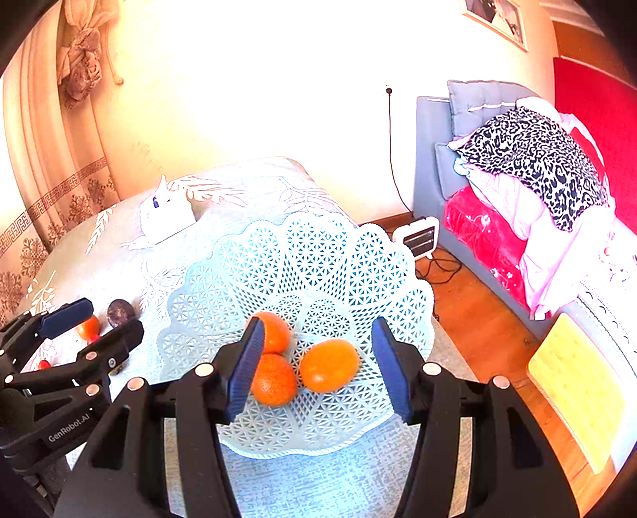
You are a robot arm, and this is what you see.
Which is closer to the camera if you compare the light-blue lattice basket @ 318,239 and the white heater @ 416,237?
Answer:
The light-blue lattice basket
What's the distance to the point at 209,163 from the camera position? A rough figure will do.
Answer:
~103 cm
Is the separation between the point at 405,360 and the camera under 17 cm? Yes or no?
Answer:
Yes
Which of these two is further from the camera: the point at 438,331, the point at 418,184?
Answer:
The point at 418,184
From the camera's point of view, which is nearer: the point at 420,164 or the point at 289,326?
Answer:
The point at 289,326
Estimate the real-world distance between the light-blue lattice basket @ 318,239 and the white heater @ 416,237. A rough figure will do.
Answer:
~113 cm
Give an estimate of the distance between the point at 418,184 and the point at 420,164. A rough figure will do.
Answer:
~14 cm
